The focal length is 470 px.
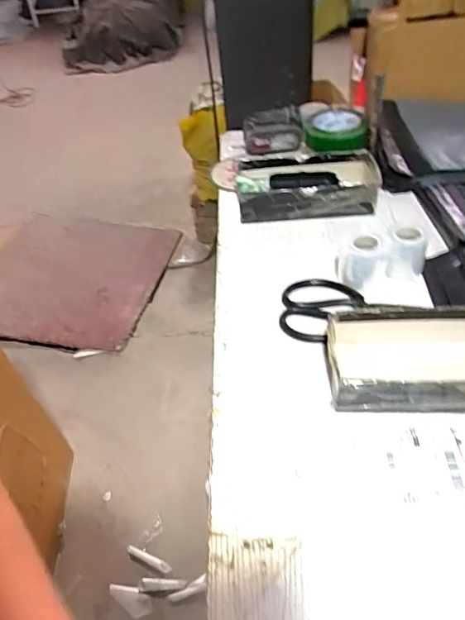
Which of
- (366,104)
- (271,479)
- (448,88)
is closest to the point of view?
(271,479)

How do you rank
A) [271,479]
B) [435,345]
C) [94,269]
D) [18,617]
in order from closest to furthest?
[18,617]
[271,479]
[435,345]
[94,269]

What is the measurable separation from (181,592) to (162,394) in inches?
23.02

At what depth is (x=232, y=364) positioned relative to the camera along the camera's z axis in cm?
57.0

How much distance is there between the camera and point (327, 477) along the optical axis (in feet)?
1.509

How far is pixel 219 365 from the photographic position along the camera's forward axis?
0.561 meters

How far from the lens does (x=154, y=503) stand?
1282 millimetres

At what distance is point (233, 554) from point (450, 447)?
0.755ft

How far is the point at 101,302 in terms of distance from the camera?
72.24 inches

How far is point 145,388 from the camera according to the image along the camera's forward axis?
61.62 inches

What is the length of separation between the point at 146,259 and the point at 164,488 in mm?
1018

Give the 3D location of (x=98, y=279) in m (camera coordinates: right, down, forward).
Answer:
(-0.537, -0.121, 1.887)

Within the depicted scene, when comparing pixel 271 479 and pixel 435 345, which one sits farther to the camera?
pixel 435 345

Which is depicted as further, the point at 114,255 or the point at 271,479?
the point at 114,255

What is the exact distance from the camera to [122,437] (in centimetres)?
146.2

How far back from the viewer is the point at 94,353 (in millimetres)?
1663

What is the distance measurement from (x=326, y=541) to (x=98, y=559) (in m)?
0.980

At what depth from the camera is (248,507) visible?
17.47 inches

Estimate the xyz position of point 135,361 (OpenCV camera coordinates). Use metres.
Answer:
(-0.338, 0.180, 1.641)

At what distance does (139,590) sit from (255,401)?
0.875 metres

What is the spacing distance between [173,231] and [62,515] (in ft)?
4.179

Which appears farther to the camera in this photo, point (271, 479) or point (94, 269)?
point (94, 269)

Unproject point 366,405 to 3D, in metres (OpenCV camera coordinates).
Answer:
(0.141, 0.100, 0.495)
